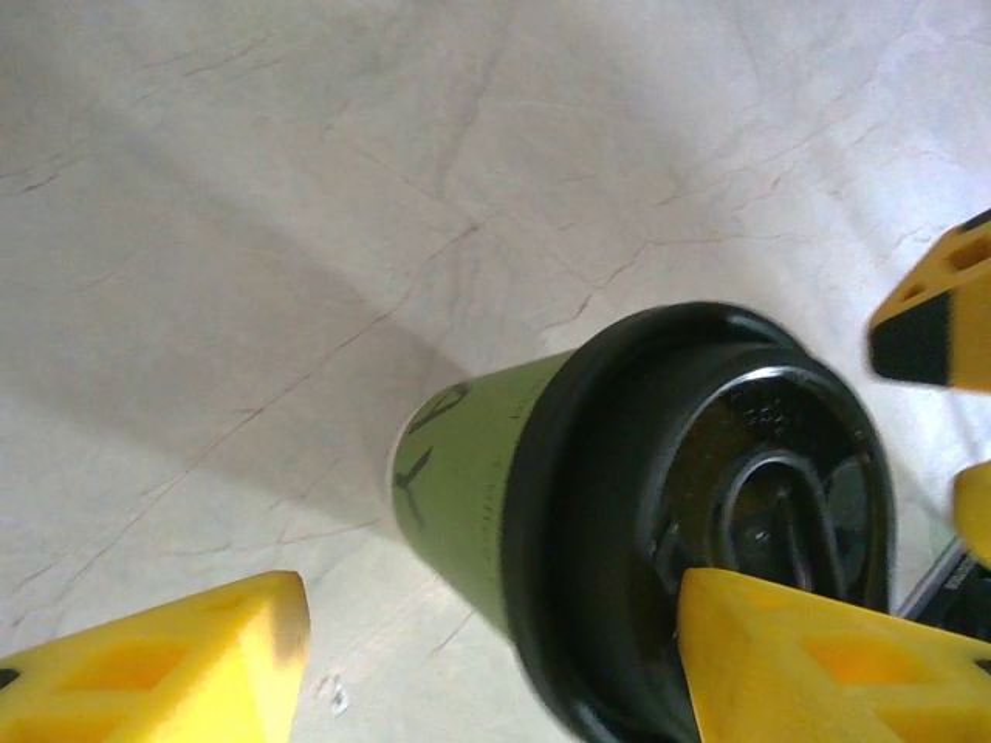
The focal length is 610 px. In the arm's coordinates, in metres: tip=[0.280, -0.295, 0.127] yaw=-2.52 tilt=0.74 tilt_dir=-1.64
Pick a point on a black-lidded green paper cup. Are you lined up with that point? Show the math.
Black-lidded green paper cup: at (565, 480)
Going straight down, the gripper lands at: (490, 602)
Error right in the image ≈ 0.012 m
Error up in the image ≈ 0.018 m
Image right, in the arm's axes = (cos(yaw), sin(yaw)) = (cos(-2.52), sin(-2.52)) = (-0.813, -0.582)
Image up, in the arm's axes = (-sin(yaw), cos(yaw)) = (0.582, -0.813)
Move = error right · image right + error up · image up = 0.012 · (-0.813, -0.582) + 0.018 · (0.582, -0.813) = (0.001, -0.022) m
Target = tip + move = (0.280, -0.295) + (0.001, -0.022) = (0.281, -0.317) m
Distance to move = √(0.001² + (-0.022)²) = 0.022 m
Lined up (within 0.02 m)? 0.022 ≥ 0.02, so no
